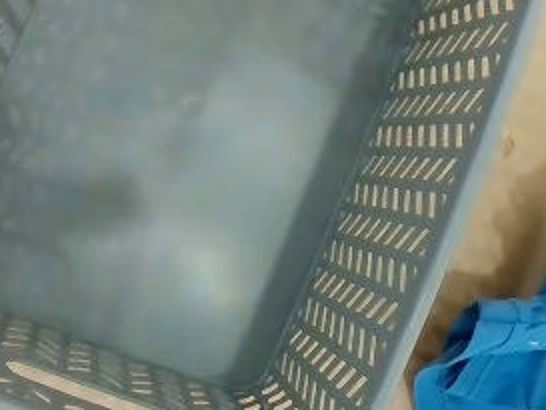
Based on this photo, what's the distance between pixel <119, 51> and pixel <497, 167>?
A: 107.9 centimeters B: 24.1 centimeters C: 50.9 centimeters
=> B: 24.1 centimeters
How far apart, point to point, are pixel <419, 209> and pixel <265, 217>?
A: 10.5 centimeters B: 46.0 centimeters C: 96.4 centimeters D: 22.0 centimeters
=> A: 10.5 centimeters
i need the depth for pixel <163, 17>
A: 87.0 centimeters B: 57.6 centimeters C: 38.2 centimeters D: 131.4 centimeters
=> C: 38.2 centimeters
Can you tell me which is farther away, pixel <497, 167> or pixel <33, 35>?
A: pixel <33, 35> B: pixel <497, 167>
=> B: pixel <497, 167>
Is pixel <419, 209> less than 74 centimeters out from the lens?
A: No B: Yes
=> B: Yes
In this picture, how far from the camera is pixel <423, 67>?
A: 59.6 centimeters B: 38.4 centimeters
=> B: 38.4 centimeters
